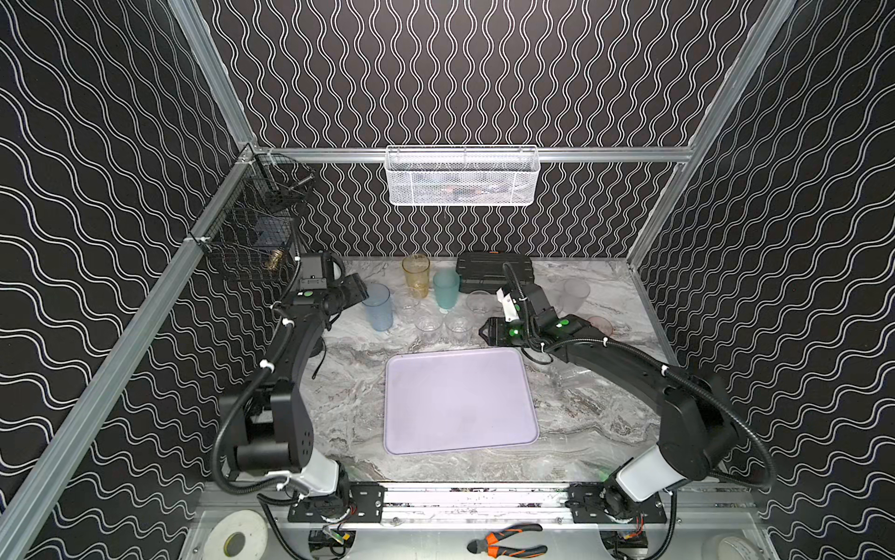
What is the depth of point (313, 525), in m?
0.731
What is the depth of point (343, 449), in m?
0.834
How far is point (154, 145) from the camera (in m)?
0.639
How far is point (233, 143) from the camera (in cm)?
89.5
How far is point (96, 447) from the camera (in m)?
0.534
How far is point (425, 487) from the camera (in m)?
0.789
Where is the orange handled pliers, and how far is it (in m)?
(489, 544), 0.701 m
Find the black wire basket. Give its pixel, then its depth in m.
(249, 228), 0.952 m
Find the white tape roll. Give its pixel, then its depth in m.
(248, 522), 0.731 m
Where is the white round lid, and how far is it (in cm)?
(726, 546), 71.4 cm
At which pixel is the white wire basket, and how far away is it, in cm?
(450, 176), 61.5 cm
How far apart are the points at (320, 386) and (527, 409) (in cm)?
55.1
